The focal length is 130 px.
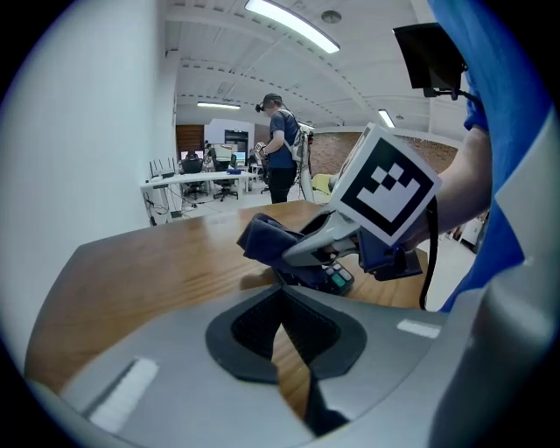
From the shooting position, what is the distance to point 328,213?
7.37 inches

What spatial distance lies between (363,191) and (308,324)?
0.100 meters

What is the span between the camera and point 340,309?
6.5 centimetres

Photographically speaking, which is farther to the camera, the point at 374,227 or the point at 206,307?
the point at 374,227

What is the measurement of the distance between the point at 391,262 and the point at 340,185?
9.2cm

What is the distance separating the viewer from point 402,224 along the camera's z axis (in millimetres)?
83

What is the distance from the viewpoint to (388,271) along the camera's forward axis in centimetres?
11.9

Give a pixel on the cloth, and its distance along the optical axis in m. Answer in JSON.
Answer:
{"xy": [268, 245], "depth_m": 0.183}

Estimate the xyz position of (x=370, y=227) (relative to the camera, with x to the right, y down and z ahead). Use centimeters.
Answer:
(7.2, 0.4, 9.5)

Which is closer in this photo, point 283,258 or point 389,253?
point 389,253

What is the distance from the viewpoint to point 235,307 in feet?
0.227

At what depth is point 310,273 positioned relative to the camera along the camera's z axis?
184mm

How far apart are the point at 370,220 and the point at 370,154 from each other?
4.9 centimetres

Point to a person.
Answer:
(283, 148)

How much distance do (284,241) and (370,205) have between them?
11.9 centimetres

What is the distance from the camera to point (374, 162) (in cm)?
7.5

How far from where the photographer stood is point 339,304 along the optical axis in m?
0.070

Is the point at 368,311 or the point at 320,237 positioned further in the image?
the point at 320,237

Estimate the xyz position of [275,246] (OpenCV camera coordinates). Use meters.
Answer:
(-0.008, 0.033, 0.184)

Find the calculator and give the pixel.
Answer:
(337,278)
